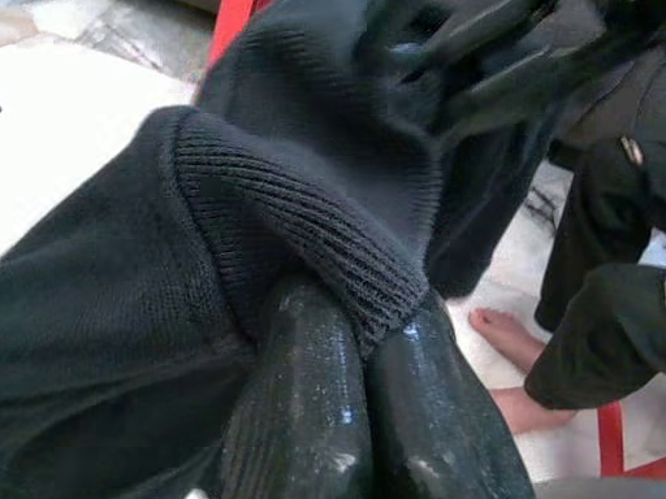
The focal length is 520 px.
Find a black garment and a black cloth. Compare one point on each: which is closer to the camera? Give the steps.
Black garment: at (618, 337), depth ≈ 60.8 cm
Black cloth: at (65, 382), depth ≈ 10.4 cm
Depths: 10.4 < 60.8
Answer: black cloth
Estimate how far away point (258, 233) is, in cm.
8.0
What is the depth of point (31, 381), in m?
0.106
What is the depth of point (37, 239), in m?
0.113
